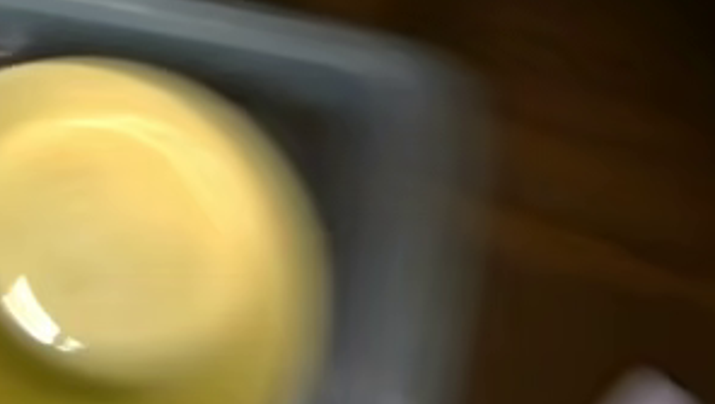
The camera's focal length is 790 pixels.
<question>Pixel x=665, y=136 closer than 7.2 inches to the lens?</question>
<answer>Nope</answer>
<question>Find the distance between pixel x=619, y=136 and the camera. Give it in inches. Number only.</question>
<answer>11.4</answer>
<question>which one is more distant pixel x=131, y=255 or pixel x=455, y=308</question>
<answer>pixel x=455, y=308</answer>
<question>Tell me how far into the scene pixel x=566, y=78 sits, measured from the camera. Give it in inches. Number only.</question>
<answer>11.2</answer>
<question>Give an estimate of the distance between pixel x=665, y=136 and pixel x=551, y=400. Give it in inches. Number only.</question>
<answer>4.0</answer>
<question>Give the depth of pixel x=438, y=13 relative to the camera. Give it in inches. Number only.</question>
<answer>10.8</answer>
